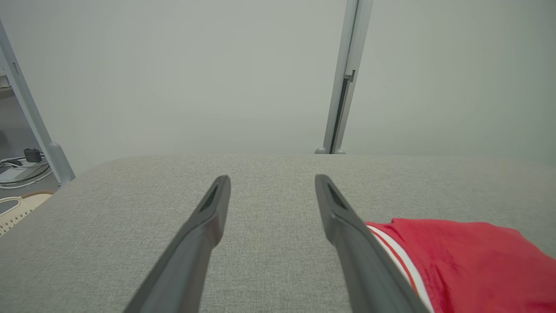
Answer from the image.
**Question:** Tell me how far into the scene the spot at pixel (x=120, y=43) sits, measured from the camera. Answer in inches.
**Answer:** 23.0

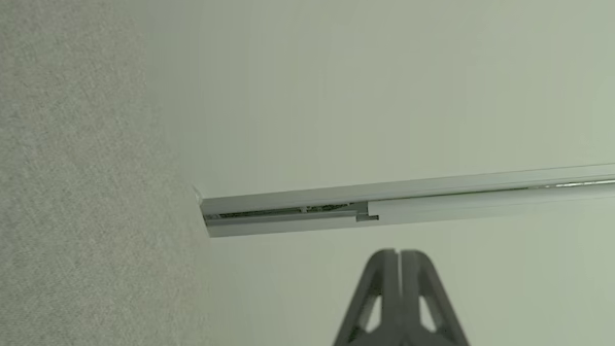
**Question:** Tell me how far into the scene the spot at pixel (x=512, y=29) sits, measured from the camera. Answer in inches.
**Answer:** 25.8

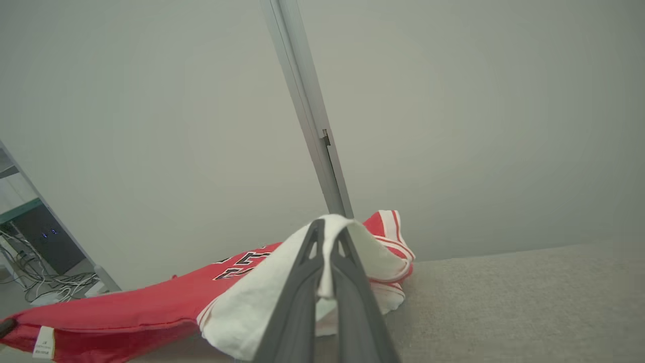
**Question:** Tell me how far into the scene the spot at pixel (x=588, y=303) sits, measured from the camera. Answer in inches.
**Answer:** 7.5

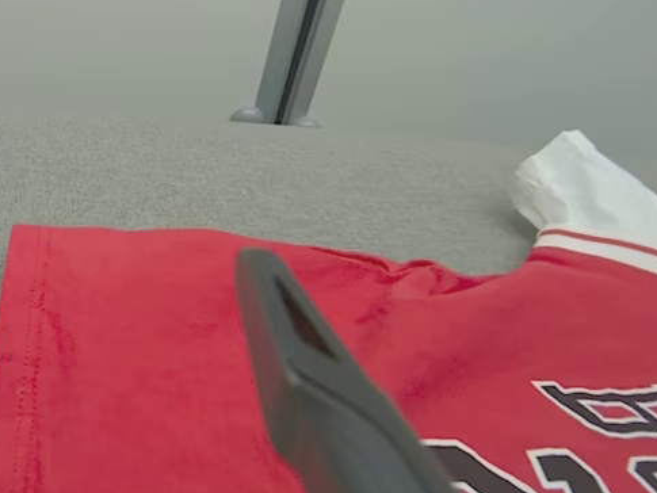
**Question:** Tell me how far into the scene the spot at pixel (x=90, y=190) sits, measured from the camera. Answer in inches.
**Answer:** 13.3

